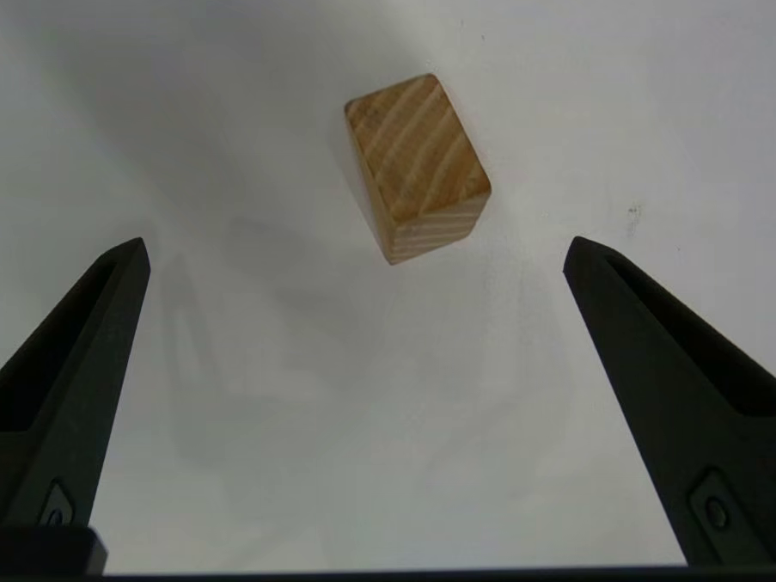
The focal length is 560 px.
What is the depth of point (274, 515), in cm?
20.2
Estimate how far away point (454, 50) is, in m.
0.138
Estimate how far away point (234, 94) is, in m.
0.133
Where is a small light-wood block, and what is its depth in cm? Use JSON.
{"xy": [429, 185], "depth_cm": 13.2}
